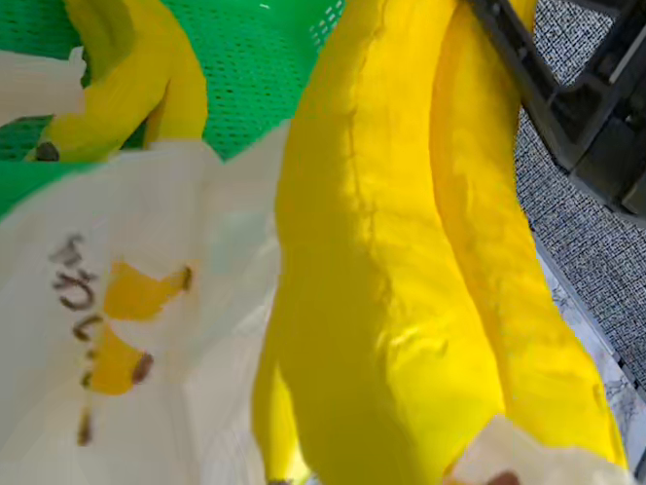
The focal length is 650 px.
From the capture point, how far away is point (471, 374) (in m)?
0.110

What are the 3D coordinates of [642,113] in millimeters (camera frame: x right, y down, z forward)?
(79, -30, 152)

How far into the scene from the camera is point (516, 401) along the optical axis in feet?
0.361

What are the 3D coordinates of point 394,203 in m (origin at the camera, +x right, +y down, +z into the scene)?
(0.016, -0.007, 0.135)

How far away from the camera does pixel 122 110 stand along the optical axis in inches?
16.22

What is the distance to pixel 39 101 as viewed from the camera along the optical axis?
0.298 metres

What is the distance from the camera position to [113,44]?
0.470 meters

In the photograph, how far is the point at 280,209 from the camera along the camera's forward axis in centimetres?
15.1

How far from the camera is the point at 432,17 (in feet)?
0.566

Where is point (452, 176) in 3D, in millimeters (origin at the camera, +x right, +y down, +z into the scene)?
(32, -14, 154)

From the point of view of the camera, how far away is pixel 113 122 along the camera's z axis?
404mm

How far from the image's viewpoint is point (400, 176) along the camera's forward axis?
5.56 inches
